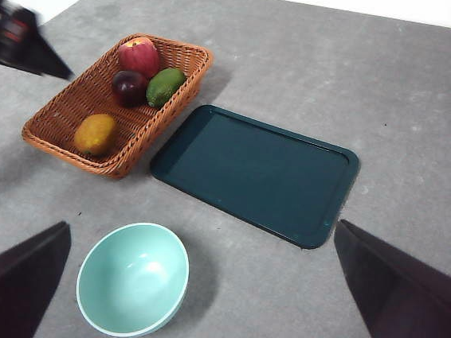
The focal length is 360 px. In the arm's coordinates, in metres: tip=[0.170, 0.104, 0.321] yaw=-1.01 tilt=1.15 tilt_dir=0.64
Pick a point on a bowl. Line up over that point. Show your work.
Bowl: pixel (133, 277)
Where the gripper would land: below the image
Gap right in the image ≈ -0.134 m
Gap up in the image ≈ 0.122 m
Image right, in the arm's axes = (cos(yaw), sin(yaw)) = (cos(-1.01), sin(-1.01)) = (0.532, -0.847)
Image up, in the arm's axes = (-sin(yaw), cos(yaw)) = (0.847, 0.532)
Move = gap right × image right + gap up × image up = -0.134 × (0.532, -0.847) + 0.122 × (0.847, 0.532) = (0.032, 0.178) m
New position = tip + move = (0.170, 0.104) + (0.032, 0.178) = (0.202, 0.282) m
Length of the move = √(0.032² + 0.178²) = 0.181 m
Already lined up (within 0.02 m)? 0.181 ≥ 0.02, so no
